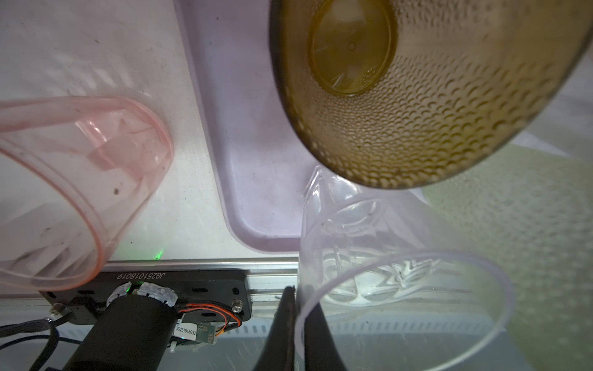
From the viewpoint of this photo, the pale green dimpled tumbler at column 513, row 240 is 0.085 meters away.
Of the two, pixel column 115, row 263 and pixel column 244, row 341, the one nearest the camera is pixel column 115, row 263.
The photo places the white bench at column 96, row 48 at a depth of 0.114 meters.
When the pale lilac flat rectangular tray at column 250, row 192 and pixel column 225, row 318 are compared by distance to the camera, the closer is the pale lilac flat rectangular tray at column 250, row 192.
The distance from the camera to pixel column 228, row 350 is 0.278 meters.
As far as I can tell, pixel column 281, row 256 is 0.200 meters from the camera.
From the camera's viewpoint, the closer of pixel column 254, row 108 and pixel column 228, row 204 is pixel column 254, row 108.
The distance of the pale lilac flat rectangular tray at column 250, row 192 from pixel column 254, row 108 is about 0.059 meters.
